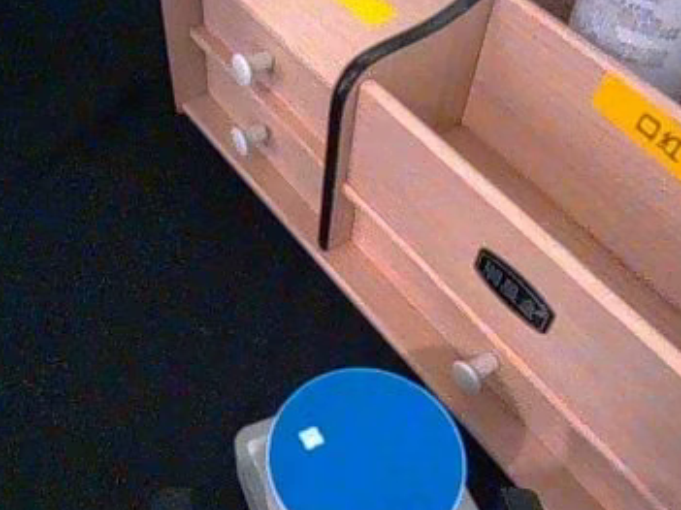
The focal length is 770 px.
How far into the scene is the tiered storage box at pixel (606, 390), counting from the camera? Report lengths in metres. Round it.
0.21
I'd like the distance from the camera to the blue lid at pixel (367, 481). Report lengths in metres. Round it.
0.20
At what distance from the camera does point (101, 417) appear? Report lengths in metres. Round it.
0.26
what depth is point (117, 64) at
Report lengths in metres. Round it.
0.37
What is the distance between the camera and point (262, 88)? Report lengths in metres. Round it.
0.30
